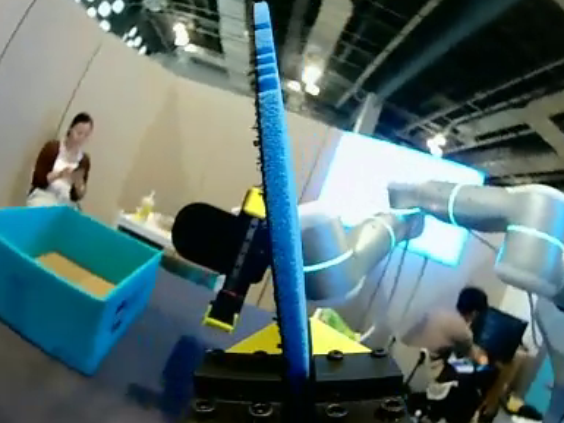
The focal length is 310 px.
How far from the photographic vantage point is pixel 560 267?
1.203ft

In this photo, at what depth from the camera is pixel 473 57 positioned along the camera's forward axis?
394.2 centimetres

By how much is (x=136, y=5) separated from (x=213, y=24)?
180.0cm

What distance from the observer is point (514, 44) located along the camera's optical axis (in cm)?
315.0

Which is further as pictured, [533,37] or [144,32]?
[144,32]

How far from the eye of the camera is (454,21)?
3.39 metres

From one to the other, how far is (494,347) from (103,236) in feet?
8.79

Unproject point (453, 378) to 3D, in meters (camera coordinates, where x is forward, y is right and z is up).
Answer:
(1.689, 1.170, -1.180)

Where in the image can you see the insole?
(277,255)

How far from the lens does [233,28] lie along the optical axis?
5278 mm

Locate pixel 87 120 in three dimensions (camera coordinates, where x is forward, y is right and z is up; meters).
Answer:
(1.849, -1.416, 0.637)

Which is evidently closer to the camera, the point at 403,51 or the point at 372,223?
the point at 372,223

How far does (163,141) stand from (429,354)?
2676mm

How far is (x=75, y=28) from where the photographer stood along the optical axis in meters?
1.52

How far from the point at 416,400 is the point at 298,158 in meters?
2.02

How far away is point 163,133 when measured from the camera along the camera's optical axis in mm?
2542

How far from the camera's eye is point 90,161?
1996mm

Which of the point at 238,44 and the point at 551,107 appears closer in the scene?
the point at 551,107
